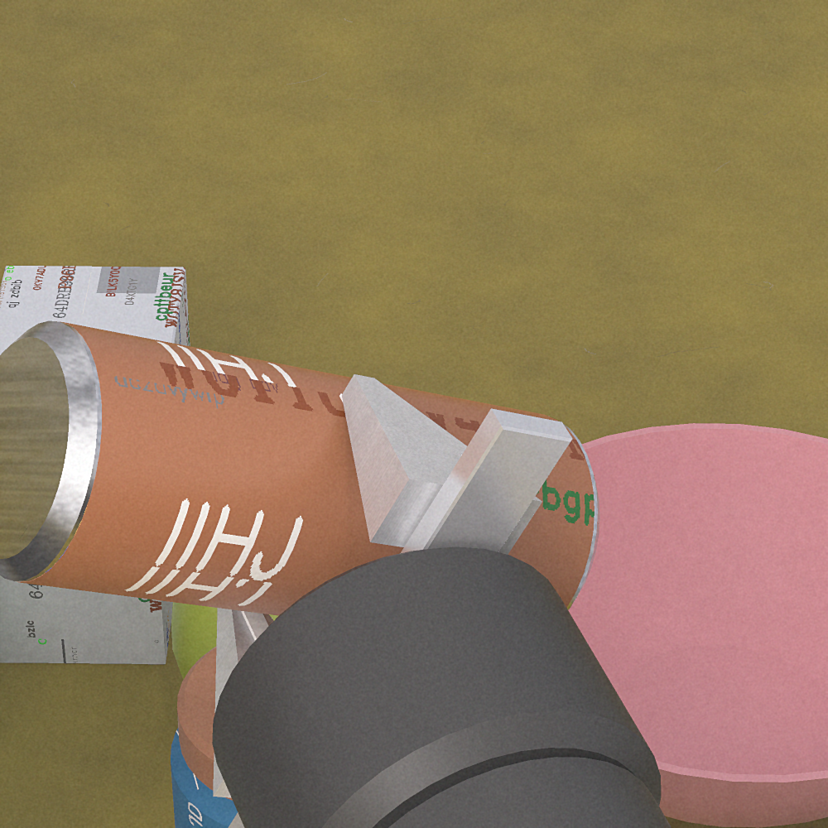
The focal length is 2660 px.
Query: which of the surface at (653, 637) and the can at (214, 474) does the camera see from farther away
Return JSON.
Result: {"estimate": "surface at (653, 637)"}
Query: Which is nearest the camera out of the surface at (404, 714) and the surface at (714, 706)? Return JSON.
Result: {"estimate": "surface at (404, 714)"}
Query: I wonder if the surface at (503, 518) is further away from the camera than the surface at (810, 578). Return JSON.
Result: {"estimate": false}
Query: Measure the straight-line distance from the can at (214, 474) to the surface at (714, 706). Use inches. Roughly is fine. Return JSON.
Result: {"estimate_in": 14}
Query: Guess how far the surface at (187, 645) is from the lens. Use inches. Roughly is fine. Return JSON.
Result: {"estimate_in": 32}
